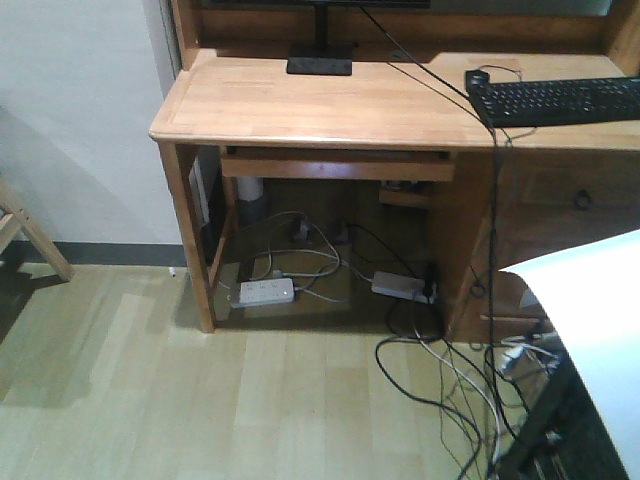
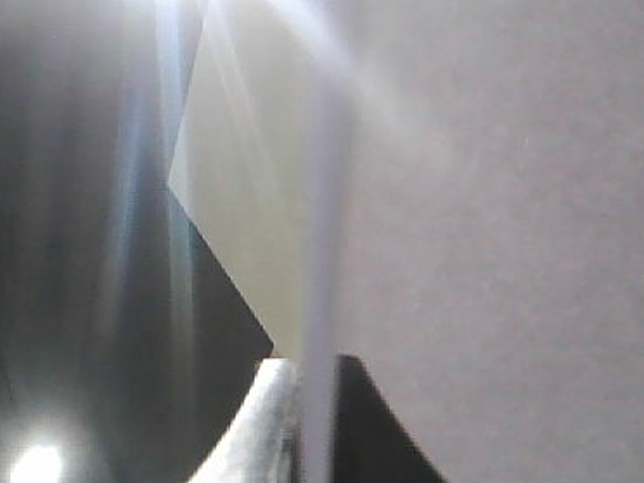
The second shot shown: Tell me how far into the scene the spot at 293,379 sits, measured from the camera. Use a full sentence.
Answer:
From the look of it, the spot at 293,379 is 108 mm from the camera.
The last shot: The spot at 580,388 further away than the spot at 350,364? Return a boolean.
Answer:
True
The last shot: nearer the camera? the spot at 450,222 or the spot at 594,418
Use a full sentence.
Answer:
Of the spot at 450,222 and the spot at 594,418, nearest the camera position is the spot at 594,418.
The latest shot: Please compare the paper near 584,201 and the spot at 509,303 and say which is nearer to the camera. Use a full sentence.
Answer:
Between the paper near 584,201 and the spot at 509,303, the one that comes first in depth is the paper near 584,201.
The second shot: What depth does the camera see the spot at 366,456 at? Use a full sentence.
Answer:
The distance from the camera to the spot at 366,456 is 94 mm.
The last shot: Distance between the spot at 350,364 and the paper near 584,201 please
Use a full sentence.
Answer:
Measured point to point, the spot at 350,364 and the paper near 584,201 are 333 mm apart.
